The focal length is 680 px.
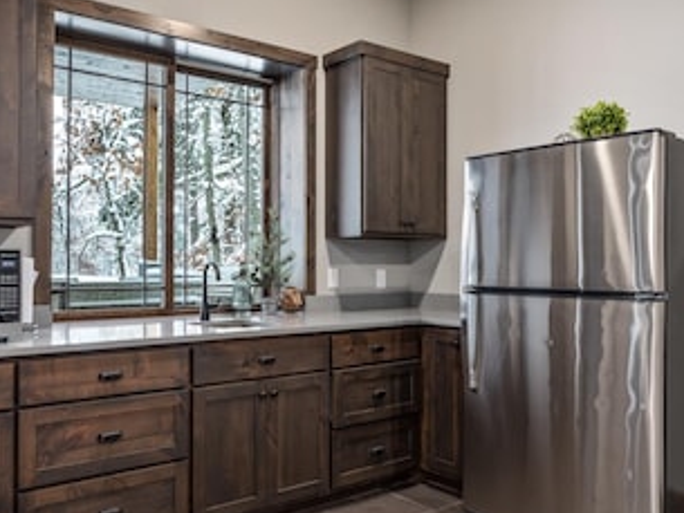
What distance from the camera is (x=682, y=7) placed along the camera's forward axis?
3.51m

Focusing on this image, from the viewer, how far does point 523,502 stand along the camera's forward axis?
3085 millimetres

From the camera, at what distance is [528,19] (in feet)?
13.5

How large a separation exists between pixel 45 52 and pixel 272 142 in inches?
62.6

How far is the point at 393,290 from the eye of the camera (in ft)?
15.2

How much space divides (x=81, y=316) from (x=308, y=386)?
1191mm

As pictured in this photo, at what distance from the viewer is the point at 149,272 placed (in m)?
3.63

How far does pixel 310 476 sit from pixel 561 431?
117cm

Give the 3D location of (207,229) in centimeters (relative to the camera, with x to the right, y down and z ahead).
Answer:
(-80, -16, 392)

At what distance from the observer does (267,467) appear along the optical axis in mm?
3140

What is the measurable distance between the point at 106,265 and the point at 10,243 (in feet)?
2.03

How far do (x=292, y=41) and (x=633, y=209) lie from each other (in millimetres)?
2232

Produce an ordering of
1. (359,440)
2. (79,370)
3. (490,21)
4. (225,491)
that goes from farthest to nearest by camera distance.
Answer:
(490,21) → (359,440) → (225,491) → (79,370)

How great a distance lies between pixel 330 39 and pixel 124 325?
7.42ft

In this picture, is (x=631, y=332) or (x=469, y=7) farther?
(x=469, y=7)

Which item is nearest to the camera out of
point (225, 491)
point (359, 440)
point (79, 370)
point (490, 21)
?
point (79, 370)

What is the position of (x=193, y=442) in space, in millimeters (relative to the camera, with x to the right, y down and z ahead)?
(-643, 802, 2866)

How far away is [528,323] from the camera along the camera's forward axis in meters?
3.07

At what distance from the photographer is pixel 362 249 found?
4.46 meters

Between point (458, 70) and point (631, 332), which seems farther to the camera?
point (458, 70)

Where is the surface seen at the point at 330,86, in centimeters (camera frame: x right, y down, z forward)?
(-9, -105, 424)

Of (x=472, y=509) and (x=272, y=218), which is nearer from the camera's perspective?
(x=472, y=509)

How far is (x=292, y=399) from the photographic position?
128 inches
